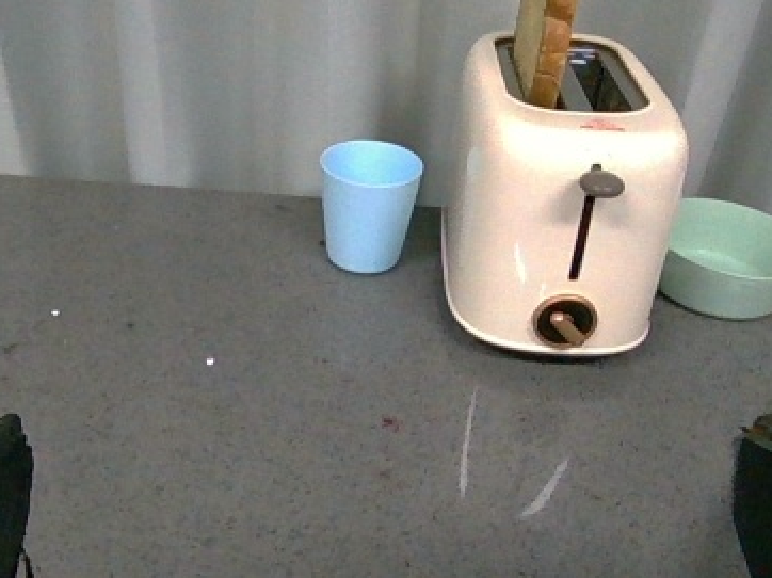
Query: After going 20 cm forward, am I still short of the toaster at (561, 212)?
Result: yes
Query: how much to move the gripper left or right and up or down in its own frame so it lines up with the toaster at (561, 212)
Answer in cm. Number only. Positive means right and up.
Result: [14.6, -15.3]
